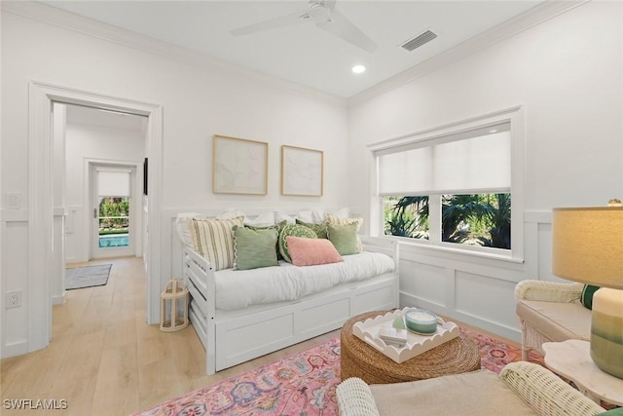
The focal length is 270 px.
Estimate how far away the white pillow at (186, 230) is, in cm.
250.6
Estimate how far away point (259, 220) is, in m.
2.837
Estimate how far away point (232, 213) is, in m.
2.803
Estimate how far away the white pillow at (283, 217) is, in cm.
299.4
